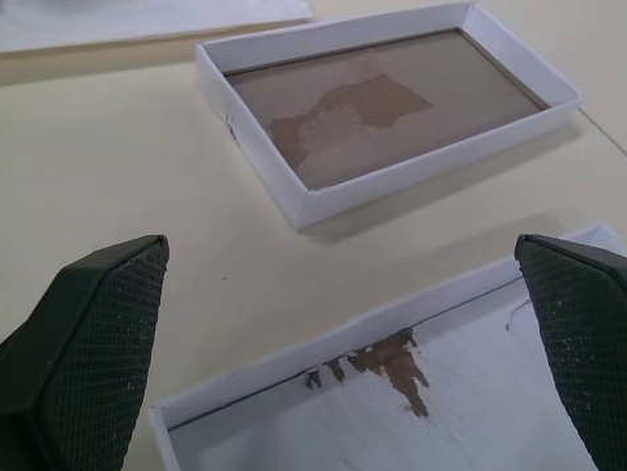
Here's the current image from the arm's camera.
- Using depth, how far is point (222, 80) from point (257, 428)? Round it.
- approx. 14 centimeters
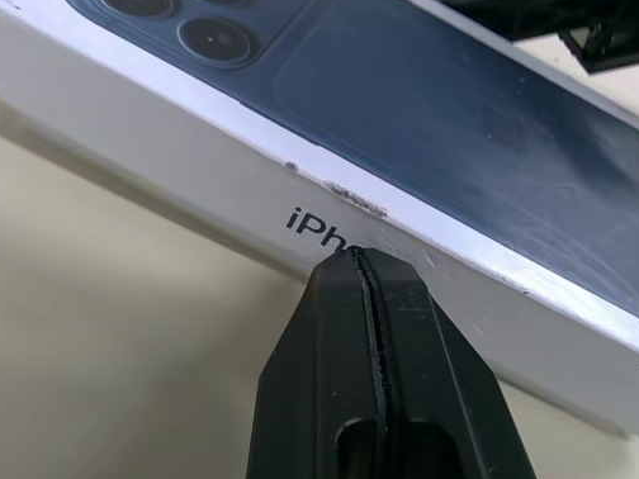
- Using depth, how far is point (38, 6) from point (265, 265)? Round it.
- approx. 7 centimeters
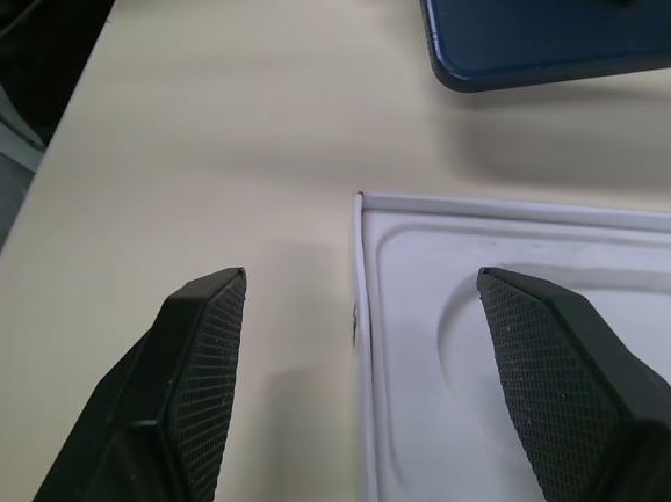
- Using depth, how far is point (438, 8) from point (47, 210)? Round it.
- approx. 16 centimeters
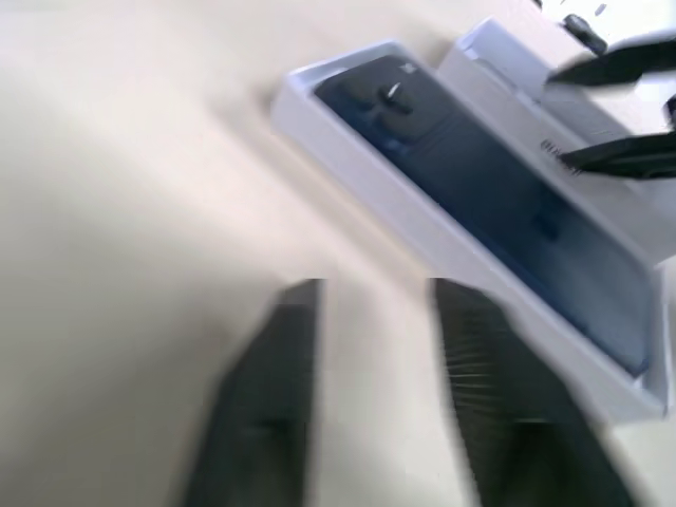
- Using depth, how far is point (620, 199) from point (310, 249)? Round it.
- approx. 19 centimeters
